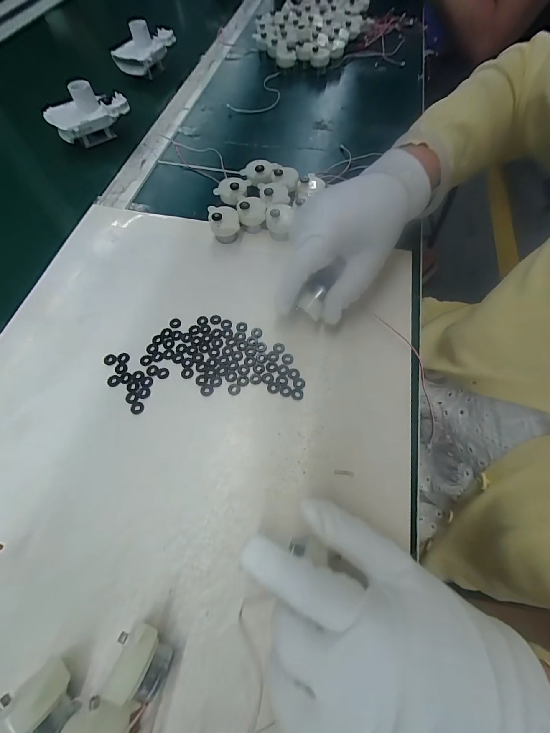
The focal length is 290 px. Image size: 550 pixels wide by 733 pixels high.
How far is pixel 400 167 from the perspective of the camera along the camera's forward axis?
0.241 m

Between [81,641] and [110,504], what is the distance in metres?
0.078

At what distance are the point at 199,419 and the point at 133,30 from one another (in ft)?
2.037

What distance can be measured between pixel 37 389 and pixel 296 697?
0.916ft

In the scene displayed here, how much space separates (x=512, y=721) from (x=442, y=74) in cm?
96.1

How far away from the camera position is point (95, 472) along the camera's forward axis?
0.224m

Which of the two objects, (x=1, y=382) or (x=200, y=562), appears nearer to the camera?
(x=200, y=562)

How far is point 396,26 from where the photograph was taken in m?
0.565

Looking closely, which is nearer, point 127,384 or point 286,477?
point 286,477

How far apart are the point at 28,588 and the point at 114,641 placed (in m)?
0.069

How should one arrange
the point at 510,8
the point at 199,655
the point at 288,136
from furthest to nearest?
1. the point at 510,8
2. the point at 288,136
3. the point at 199,655

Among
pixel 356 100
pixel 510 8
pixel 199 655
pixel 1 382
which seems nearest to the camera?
pixel 199 655

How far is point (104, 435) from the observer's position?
0.236m

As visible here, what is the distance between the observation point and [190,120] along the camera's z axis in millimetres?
431

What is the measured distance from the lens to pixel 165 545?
206mm

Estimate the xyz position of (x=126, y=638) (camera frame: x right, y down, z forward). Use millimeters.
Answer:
(-89, 163, 173)

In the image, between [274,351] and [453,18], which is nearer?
[274,351]

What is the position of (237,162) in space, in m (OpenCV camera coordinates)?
(-0.055, -0.299, 0.426)

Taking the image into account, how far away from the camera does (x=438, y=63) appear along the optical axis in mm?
615

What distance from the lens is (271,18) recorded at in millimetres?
523

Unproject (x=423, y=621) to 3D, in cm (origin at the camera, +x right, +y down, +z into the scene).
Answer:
(7.4, 12.7, 14.5)

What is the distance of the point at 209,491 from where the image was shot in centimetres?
22.0

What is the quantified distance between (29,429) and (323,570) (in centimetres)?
24.6
